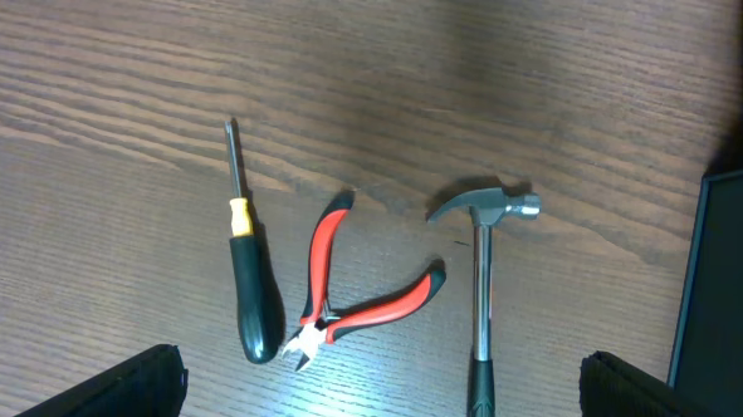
sideways move needed to align with the screwdriver?
[A] 72 mm to the left
[B] 72 mm to the right
[A]
In 3D, how far are the fingertips from the hammer?
[A] 354 mm
[B] 169 mm
[B]
Along the gripper's forward direction, how far do the fingertips have left to the screwdriver?
[A] 119 mm
[B] 28 mm
[C] 58 mm
[D] 245 mm
[A]
